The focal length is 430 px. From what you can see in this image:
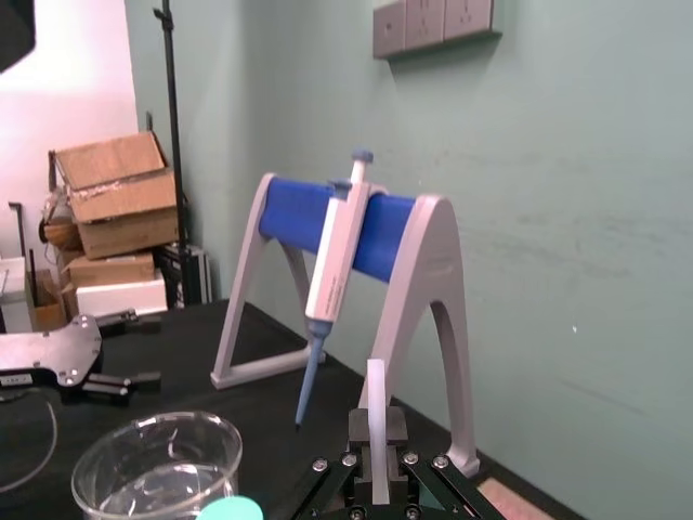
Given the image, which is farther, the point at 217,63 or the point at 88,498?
the point at 217,63

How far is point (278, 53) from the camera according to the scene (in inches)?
45.72

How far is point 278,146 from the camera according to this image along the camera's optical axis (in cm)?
123.3

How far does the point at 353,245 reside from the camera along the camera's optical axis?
1.184 feet

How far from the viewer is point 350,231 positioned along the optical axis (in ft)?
1.166

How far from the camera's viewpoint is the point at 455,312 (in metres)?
0.349

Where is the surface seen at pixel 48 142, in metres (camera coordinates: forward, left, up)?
(2.220, 1.591, 0.654)

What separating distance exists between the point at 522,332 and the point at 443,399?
23.7 cm

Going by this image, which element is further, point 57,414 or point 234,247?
point 234,247

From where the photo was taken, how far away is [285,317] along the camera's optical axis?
1380mm

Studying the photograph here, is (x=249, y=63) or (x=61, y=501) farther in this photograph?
(x=249, y=63)

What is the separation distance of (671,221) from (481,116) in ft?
1.058

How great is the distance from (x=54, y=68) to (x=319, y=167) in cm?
193.9

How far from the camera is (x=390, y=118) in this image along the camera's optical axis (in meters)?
0.867

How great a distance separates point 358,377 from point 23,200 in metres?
2.439

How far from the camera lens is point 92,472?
0.838 feet

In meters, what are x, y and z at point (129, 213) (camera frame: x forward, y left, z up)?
(1.709, 0.892, 0.213)
